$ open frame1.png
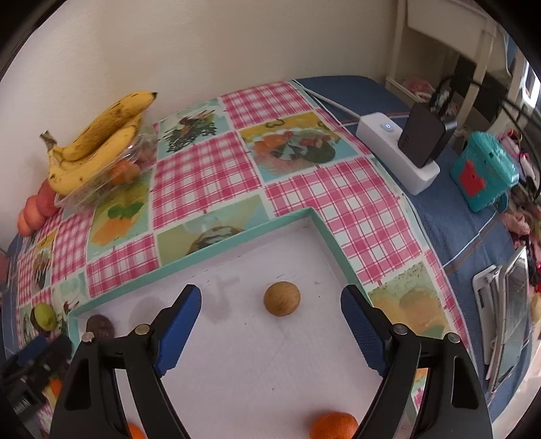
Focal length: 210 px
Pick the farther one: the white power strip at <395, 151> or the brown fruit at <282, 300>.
The white power strip.
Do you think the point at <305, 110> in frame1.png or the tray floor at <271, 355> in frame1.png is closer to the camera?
The tray floor at <271, 355> in frame1.png.
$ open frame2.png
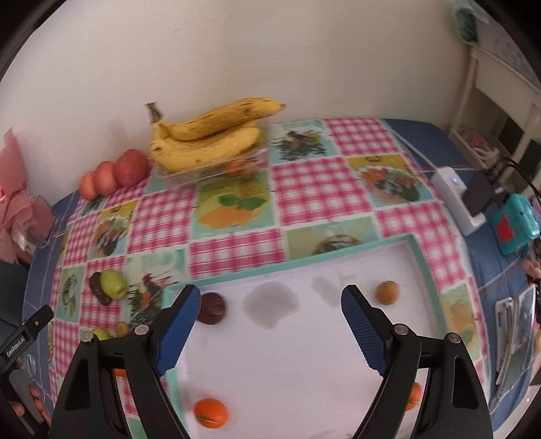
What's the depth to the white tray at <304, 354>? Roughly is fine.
18 cm.
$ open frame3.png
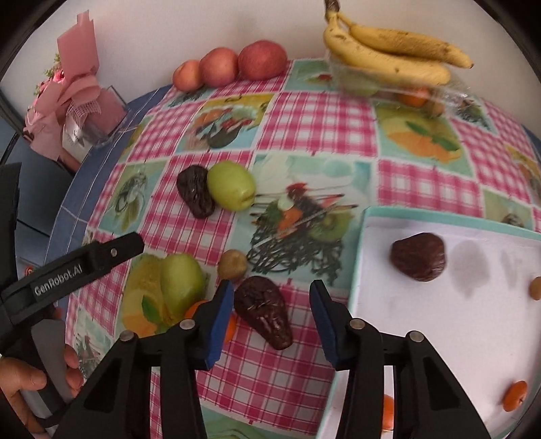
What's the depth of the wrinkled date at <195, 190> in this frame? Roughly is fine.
18 cm.
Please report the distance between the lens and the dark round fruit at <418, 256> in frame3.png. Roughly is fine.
11 cm.
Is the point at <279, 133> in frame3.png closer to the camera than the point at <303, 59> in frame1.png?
Yes.
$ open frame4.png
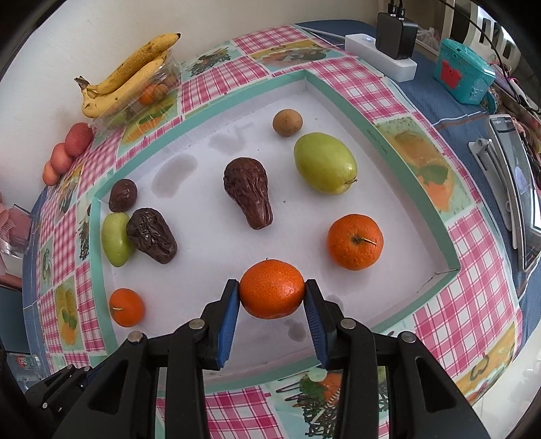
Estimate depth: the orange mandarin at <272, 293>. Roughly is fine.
10 cm.
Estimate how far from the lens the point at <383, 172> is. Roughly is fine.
14 cm.
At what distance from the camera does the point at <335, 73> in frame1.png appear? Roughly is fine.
32 cm.
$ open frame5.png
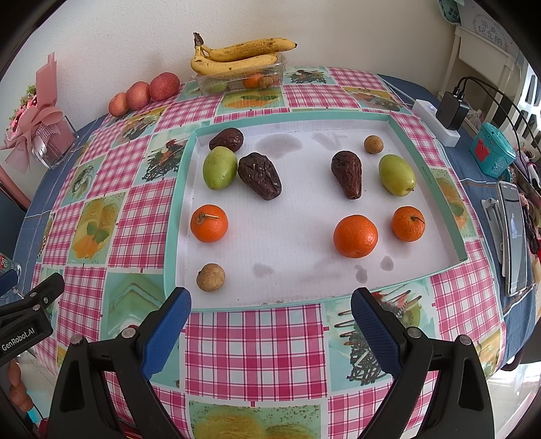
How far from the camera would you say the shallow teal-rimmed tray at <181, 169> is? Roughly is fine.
21 cm.
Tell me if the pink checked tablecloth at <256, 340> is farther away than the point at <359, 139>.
No.
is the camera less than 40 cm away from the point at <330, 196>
Yes.
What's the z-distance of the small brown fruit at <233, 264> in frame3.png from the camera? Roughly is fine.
15 cm.
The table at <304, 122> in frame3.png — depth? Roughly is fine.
20 cm.
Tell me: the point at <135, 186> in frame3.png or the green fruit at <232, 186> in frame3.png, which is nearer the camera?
The green fruit at <232, 186> in frame3.png.
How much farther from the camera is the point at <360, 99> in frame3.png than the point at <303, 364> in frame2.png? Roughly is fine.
3 cm.
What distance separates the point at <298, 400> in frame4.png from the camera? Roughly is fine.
11 cm.
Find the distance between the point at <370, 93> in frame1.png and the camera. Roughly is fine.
29 cm.
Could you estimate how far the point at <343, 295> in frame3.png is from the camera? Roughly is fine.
14 cm.
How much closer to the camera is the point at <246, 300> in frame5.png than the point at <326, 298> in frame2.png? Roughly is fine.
3 cm.
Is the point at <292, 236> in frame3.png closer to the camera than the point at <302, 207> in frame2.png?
Yes.
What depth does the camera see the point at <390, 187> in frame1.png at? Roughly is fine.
18 cm.
